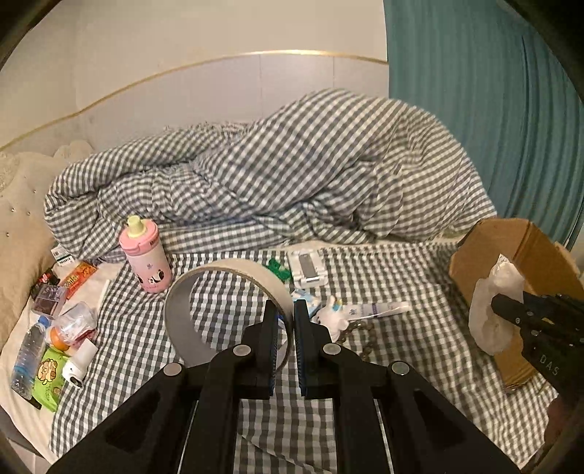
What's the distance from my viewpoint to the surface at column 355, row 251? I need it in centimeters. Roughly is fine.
The distance from the camera to the surface at column 355, row 251 is 47 centimeters.
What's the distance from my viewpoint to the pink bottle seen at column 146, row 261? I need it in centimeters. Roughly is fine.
The distance from the camera to the pink bottle seen at column 146, row 261 is 37 centimeters.
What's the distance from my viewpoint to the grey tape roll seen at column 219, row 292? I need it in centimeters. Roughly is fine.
The distance from the camera to the grey tape roll seen at column 219, row 292 is 40 centimeters.
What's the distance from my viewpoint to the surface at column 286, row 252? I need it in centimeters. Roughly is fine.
The distance from the camera to the surface at column 286, row 252 is 49 centimeters.
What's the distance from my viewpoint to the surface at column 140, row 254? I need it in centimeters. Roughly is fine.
The distance from the camera to the surface at column 140, row 254 is 35 centimeters.
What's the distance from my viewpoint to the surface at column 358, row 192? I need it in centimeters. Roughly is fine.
The distance from the camera to the surface at column 358, row 192 is 43 centimeters.
